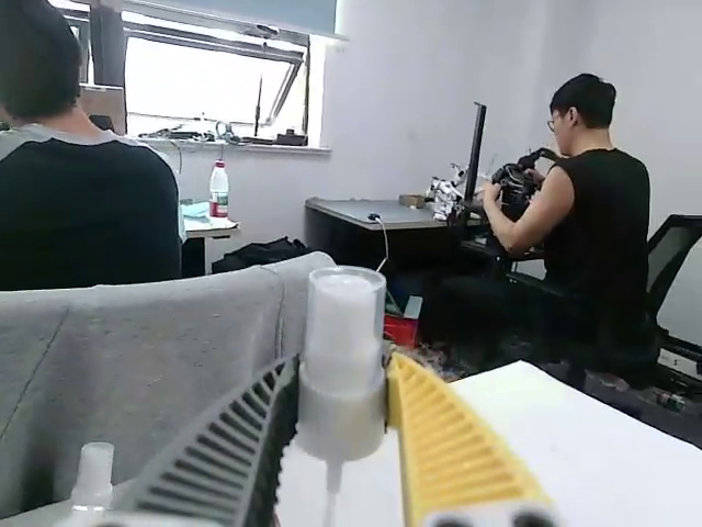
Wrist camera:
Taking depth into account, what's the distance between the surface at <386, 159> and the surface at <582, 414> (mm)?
2598 millimeters
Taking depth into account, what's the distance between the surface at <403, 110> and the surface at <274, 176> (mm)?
930 millimeters
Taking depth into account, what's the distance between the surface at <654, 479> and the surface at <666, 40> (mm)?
2880 millimeters
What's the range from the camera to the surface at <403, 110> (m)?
3.11 meters
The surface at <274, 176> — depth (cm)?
285 centimeters
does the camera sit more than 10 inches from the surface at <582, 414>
yes
